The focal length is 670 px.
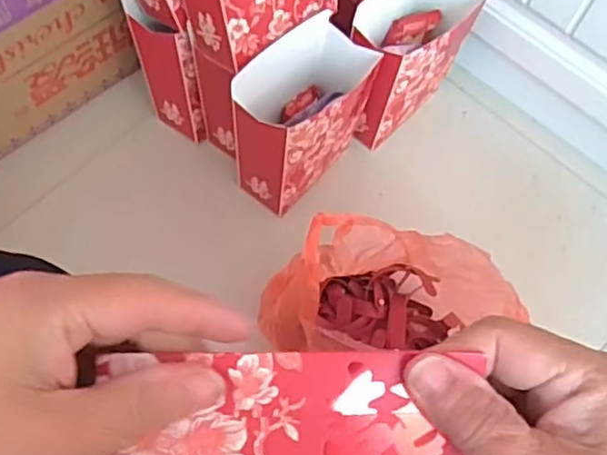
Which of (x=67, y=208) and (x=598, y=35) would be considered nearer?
(x=598, y=35)

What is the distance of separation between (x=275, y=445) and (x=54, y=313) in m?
0.090

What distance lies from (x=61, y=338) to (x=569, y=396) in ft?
0.552

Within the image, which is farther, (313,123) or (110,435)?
(313,123)

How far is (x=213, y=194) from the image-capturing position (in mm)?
835

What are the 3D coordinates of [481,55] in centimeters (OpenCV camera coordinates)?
(23.7, -22.9, 91.0)

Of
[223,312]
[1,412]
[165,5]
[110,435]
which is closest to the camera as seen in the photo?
[1,412]

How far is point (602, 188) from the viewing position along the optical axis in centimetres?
89.9

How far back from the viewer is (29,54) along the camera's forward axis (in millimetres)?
717

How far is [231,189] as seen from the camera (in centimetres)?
83.2

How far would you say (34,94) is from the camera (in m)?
0.770

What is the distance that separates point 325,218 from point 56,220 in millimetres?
440

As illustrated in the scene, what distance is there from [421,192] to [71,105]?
0.461 metres

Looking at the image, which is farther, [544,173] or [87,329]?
[544,173]

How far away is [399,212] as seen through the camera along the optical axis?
0.852 meters

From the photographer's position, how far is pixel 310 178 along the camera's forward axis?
796mm

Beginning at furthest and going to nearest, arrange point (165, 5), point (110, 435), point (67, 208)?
point (67, 208) > point (165, 5) > point (110, 435)

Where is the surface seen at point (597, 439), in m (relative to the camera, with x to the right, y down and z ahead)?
(0.095, 0.069, 0.220)

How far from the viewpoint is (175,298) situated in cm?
22.4

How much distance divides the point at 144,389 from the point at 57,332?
0.113 feet

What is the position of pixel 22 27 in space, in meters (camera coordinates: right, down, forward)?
(-0.293, -0.208, 0.685)

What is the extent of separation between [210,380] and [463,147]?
2.376ft

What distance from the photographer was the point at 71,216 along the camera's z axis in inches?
32.81
